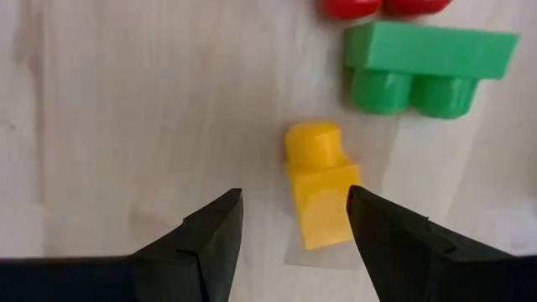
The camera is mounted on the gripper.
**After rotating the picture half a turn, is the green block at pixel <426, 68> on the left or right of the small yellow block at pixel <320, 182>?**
left

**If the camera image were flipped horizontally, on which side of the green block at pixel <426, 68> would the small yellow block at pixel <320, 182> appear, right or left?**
right

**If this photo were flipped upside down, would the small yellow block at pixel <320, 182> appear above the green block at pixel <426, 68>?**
yes

